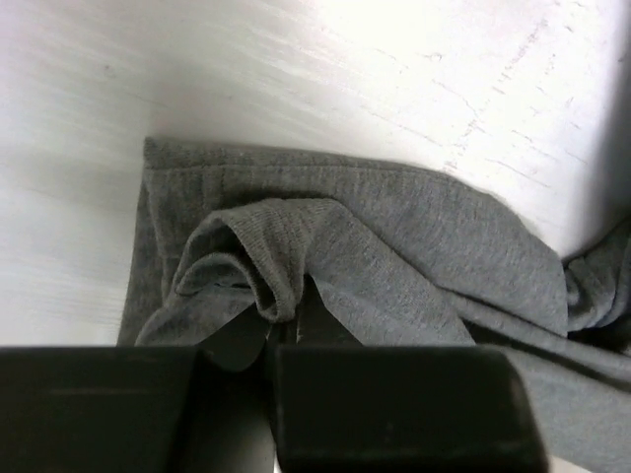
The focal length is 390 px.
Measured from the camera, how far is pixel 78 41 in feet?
0.282

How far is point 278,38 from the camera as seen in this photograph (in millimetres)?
92

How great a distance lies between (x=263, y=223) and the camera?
109 millimetres

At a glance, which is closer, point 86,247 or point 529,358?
point 86,247

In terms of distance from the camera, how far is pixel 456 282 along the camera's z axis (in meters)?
0.145

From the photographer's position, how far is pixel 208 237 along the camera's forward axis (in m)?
0.116

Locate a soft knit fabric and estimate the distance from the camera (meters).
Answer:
(424,236), 0.132 meters

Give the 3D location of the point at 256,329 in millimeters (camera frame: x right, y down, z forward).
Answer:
(-12, 21, 90)

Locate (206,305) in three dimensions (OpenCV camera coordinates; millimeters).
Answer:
(-34, 22, 130)

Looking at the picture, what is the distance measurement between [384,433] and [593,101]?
0.431 ft

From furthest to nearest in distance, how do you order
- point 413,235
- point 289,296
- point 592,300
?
1. point 592,300
2. point 413,235
3. point 289,296

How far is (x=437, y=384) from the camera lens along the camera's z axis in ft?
0.104

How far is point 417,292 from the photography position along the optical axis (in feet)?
0.457

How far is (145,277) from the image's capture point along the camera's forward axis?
0.135m

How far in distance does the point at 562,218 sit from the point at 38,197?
0.603 feet

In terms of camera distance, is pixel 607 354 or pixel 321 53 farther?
pixel 607 354

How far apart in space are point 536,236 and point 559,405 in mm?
91

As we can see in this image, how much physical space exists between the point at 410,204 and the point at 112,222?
0.096 metres
